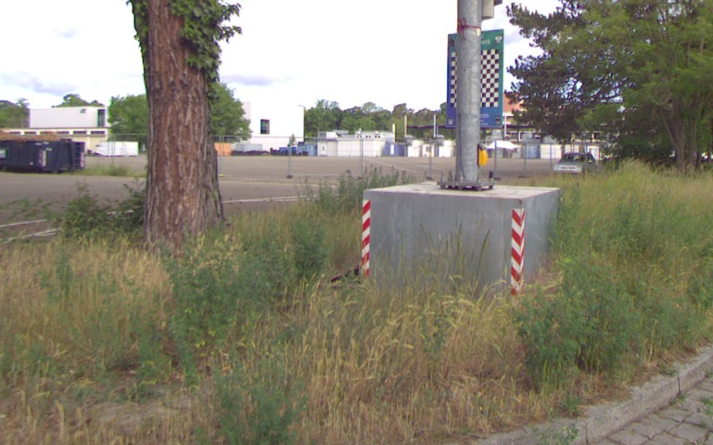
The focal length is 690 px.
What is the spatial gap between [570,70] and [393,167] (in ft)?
112

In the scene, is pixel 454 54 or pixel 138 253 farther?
pixel 138 253

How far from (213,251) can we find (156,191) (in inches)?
38.2

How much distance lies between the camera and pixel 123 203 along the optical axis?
28.0ft

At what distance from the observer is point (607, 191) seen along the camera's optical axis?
17700 millimetres

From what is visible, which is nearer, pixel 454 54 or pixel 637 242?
pixel 454 54

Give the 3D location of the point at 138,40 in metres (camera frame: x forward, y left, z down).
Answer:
(7.18, 2.27, -1.83)

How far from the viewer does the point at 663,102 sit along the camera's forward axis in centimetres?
3766

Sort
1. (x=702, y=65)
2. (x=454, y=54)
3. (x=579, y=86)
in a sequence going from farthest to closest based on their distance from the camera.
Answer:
1. (x=579, y=86)
2. (x=702, y=65)
3. (x=454, y=54)

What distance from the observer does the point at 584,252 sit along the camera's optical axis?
21.0ft

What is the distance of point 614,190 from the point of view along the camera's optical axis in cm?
1600

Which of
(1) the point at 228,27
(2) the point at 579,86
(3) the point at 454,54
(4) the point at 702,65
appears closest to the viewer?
(3) the point at 454,54

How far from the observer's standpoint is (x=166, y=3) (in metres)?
6.93

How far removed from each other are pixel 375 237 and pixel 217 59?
9.12 ft

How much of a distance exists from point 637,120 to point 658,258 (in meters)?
33.3

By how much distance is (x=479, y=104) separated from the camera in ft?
20.1

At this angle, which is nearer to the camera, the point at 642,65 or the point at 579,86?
the point at 642,65

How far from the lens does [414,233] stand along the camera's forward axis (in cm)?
577

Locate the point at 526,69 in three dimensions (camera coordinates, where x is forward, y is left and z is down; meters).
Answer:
(40.69, -10.23, -8.83)

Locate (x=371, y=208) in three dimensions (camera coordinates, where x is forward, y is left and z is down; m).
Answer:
(5.97, -0.14, -0.12)

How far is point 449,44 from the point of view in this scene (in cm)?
632

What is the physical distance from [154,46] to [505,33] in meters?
3.58

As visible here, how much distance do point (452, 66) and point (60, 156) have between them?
1239 inches
